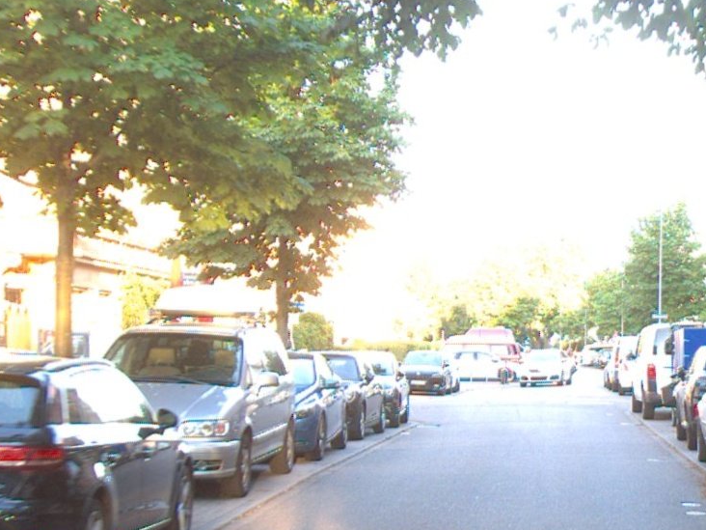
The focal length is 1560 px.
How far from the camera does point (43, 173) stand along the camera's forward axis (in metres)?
19.6

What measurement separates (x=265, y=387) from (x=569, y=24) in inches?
230

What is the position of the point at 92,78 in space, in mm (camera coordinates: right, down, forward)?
(-2573, -1764, 16303)

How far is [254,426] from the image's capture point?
16.4 m

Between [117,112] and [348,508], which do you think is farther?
[117,112]

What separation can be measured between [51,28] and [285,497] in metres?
5.02

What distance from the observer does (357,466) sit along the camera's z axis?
2022cm

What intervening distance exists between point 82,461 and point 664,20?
232 inches

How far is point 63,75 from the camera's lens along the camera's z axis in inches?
639

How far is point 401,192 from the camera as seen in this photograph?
3348 centimetres

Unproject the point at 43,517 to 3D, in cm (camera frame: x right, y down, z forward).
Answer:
(-177, 140, 936)

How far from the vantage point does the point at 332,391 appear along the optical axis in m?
22.4

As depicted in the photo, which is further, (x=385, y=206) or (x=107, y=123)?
(x=385, y=206)

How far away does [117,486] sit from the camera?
10409mm

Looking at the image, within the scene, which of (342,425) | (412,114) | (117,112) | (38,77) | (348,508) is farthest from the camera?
(412,114)

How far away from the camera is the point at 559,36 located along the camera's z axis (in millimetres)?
12577

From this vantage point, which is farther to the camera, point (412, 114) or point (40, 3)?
point (412, 114)

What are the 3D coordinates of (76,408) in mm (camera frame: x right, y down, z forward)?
(-1730, 877, 10217)

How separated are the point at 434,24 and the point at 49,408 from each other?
5.17m

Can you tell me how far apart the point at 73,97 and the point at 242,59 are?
189 cm

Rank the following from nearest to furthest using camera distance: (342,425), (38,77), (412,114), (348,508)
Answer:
(348,508), (38,77), (342,425), (412,114)

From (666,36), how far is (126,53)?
628 cm

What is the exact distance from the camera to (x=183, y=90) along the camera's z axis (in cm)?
1680
